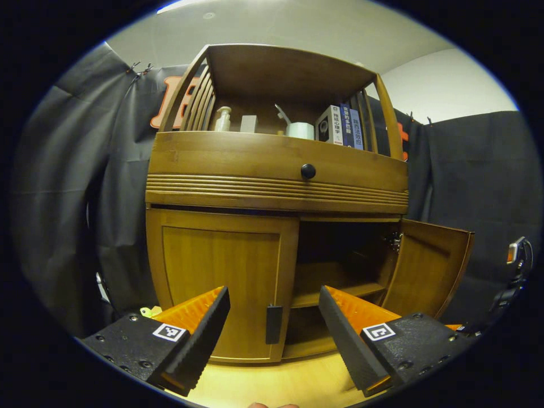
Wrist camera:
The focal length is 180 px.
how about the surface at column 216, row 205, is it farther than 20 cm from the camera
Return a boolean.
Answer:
True
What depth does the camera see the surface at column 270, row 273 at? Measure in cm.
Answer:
31.0 cm
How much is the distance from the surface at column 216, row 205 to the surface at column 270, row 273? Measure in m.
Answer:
0.168 m
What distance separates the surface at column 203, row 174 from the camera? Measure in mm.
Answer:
277 mm
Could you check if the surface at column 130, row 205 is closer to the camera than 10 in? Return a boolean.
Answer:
False
